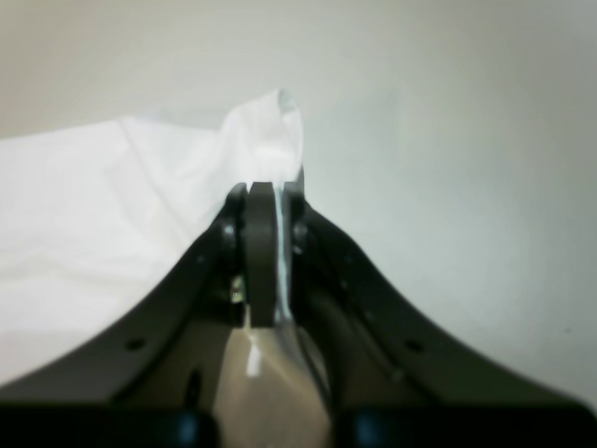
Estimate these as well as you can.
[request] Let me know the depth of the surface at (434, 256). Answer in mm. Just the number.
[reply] 143
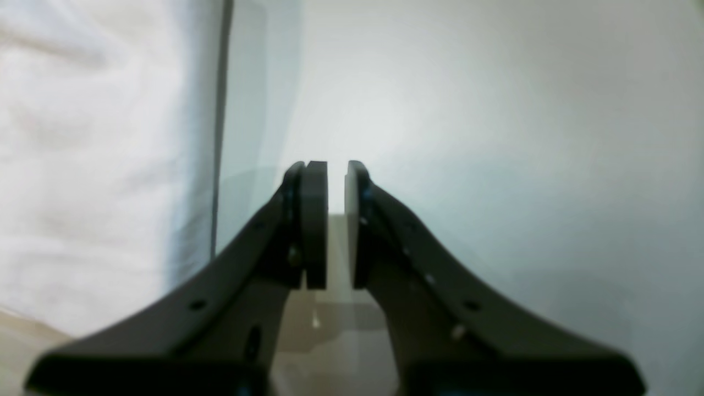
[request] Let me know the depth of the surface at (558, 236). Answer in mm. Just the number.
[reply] 128
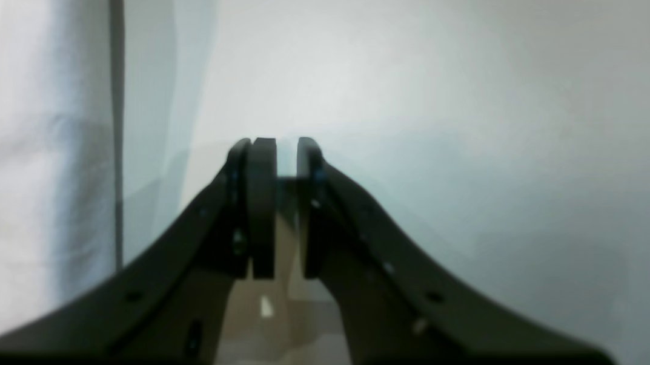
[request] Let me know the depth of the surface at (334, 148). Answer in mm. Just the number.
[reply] 112
